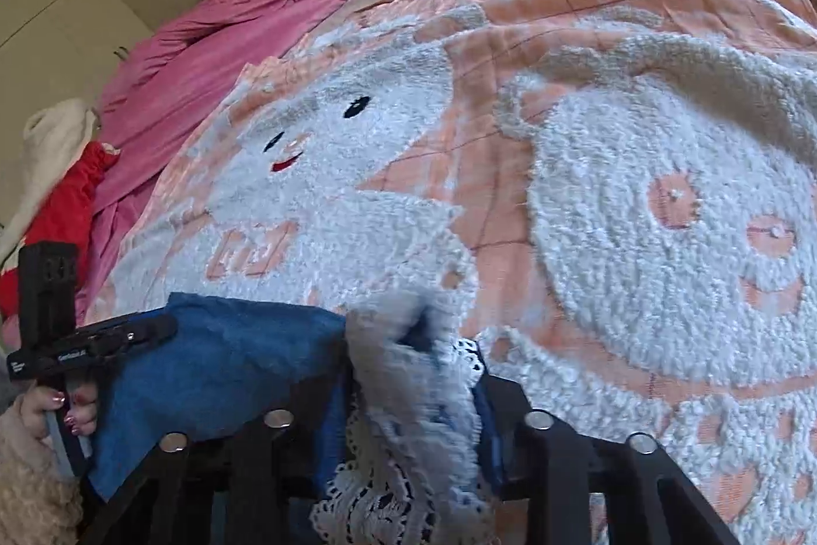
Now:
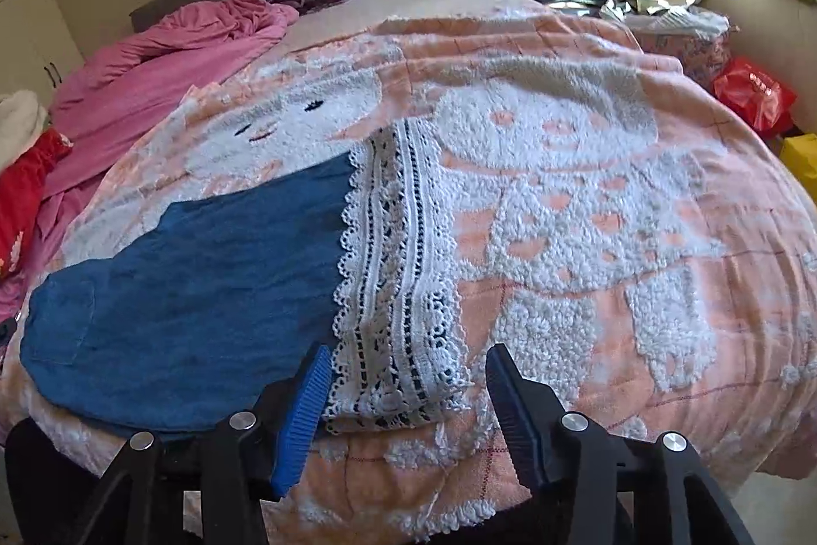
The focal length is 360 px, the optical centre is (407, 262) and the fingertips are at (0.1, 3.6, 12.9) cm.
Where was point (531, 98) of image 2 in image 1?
[720, 140]
